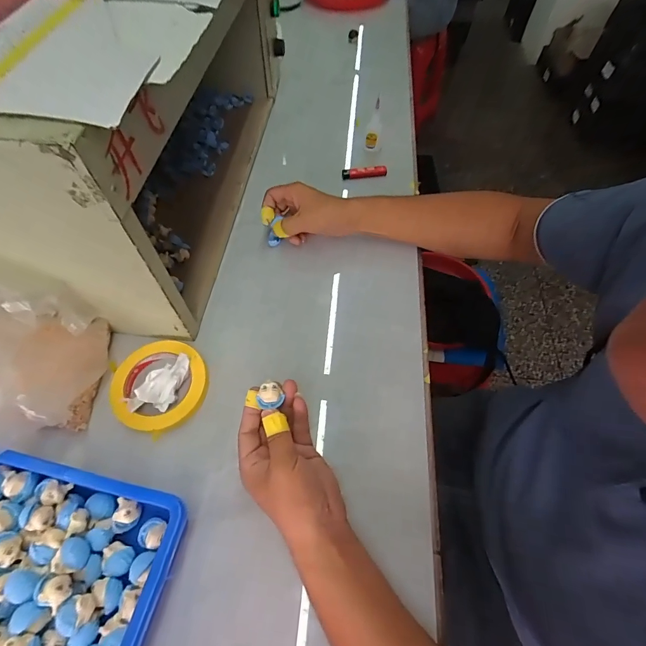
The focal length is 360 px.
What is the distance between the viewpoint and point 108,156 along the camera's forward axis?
0.269 metres

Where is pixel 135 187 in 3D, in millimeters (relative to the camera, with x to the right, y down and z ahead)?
(-162, -118, 306)

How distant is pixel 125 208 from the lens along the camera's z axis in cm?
29.4

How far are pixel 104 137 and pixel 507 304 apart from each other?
54.29 inches

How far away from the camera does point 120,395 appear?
41.4 cm

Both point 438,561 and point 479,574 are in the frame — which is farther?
point 479,574

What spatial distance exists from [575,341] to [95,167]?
146.5 centimetres

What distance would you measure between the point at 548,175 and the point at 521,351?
2.904ft

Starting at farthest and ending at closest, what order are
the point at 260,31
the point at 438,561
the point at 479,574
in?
the point at 260,31, the point at 479,574, the point at 438,561

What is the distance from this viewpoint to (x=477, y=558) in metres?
0.444

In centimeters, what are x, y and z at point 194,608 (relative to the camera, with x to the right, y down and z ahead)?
(-11.8, 26.0, 33.2)

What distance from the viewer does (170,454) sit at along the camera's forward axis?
0.399 meters

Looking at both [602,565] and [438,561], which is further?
[438,561]

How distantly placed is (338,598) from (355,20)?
46.71 inches

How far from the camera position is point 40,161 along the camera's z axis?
249 millimetres

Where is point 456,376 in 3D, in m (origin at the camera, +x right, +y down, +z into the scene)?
(0.293, 0.116, 0.801)

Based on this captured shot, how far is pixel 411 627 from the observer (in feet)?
0.990

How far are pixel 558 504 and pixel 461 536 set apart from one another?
6.42 inches

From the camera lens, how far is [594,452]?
11.94 inches

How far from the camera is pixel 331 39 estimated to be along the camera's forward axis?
873 mm

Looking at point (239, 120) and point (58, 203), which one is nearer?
point (58, 203)

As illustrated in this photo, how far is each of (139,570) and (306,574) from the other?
156 millimetres

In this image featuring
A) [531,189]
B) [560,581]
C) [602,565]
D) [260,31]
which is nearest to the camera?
[602,565]
